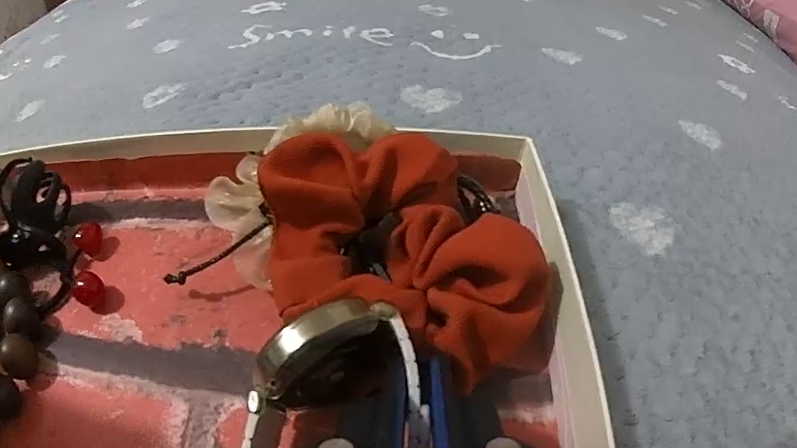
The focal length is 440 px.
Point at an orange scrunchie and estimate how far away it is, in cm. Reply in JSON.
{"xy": [468, 289], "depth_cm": 13.1}
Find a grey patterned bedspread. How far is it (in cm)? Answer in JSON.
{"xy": [780, 305], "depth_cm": 16.6}
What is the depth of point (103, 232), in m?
0.181
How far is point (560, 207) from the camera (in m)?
0.211
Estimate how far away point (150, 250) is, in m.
0.175
